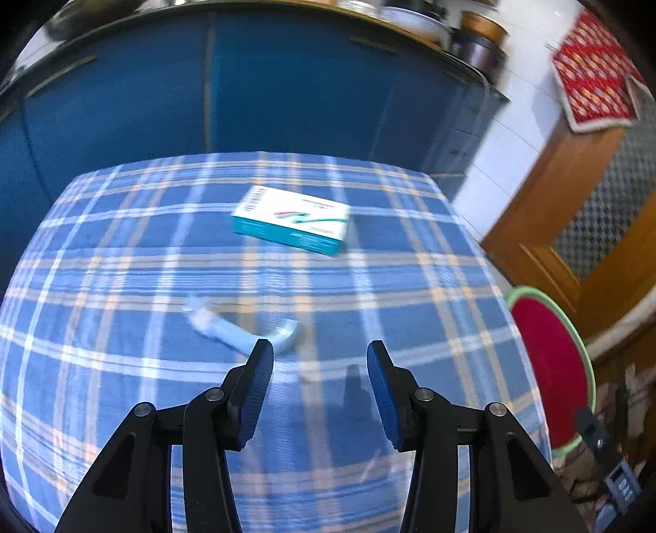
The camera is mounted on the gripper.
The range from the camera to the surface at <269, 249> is 7.7 in.
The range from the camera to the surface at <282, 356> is 5.8 in.
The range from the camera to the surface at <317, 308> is 6.8 in.
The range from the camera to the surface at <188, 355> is 5.4 in.
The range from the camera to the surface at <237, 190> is 9.3 in.
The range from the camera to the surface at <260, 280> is 7.0 in.
